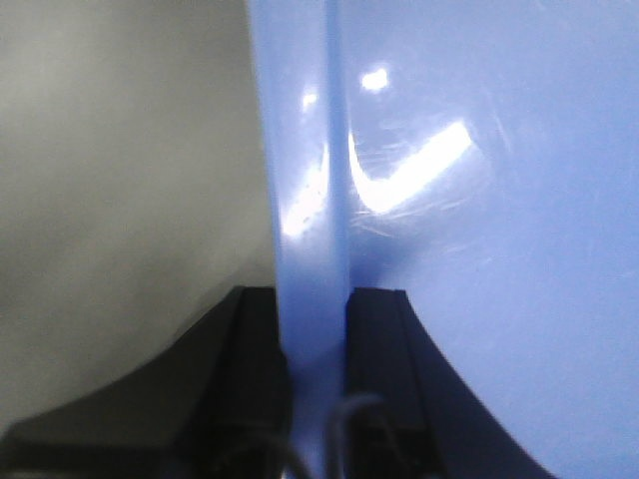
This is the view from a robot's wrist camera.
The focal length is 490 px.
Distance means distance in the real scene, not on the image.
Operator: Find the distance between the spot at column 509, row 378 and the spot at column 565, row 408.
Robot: 22 mm.
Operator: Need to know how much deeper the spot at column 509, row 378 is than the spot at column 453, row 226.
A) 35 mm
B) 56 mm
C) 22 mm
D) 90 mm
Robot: C
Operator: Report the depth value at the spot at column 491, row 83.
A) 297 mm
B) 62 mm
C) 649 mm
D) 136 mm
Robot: D
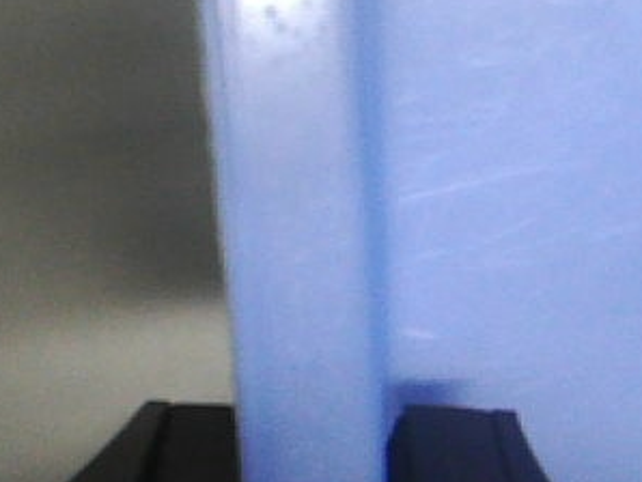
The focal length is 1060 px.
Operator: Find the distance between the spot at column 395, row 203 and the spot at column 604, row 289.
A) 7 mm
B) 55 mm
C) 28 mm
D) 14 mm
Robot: C
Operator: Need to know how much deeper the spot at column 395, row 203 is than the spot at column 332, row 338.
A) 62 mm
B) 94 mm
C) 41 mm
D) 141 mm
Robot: C
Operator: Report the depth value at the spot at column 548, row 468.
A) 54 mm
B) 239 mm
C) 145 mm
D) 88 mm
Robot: C
